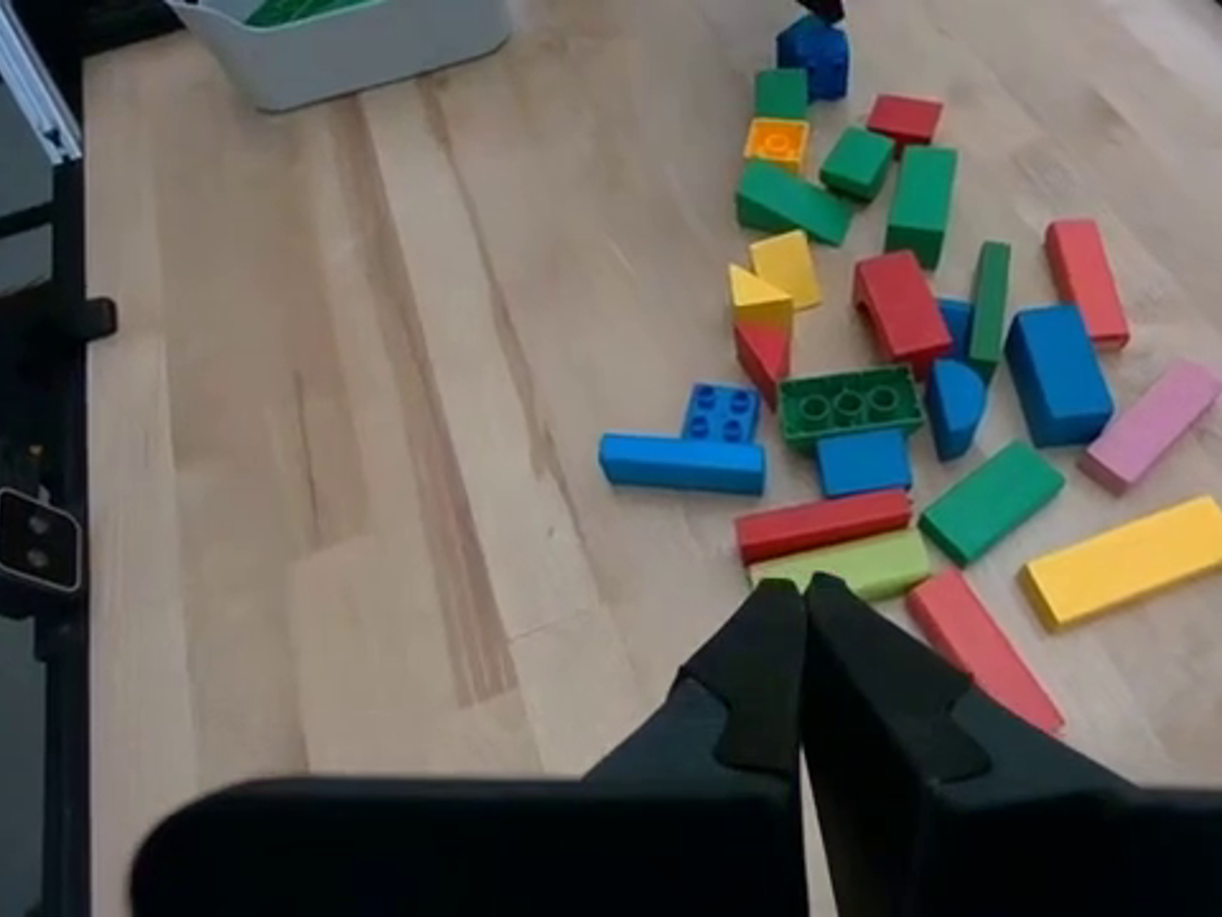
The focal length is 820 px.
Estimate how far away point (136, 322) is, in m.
0.472
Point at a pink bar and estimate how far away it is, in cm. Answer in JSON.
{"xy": [1144, 431], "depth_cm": 37.3}
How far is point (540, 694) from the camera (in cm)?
35.2
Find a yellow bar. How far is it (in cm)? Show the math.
Pixel: (1177, 543)
Edges: (1119, 529), (1145, 595)
Apparent span = √((1145 − 1119)² + (595 − 529)²) = 71 px
Actual span ≈ 2.9 cm
Distance from the camera = focal length × actual span / apparent span = 820 × 2.9 / 71 = 33.5 cm
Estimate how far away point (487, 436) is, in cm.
41.5
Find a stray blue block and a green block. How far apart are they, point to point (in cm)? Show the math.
Stray blue block: pixel (1060, 383), depth ≈ 37.1 cm
Green block: pixel (991, 500), depth ≈ 36.3 cm
Gap across the image ≈ 6.3 cm
Depth gap = 37.1 − 36.3 = 0.8 cm
Total distance = √(gap across the image² + depth gap²) = √(6.3² + 0.8²) = 6.4 cm
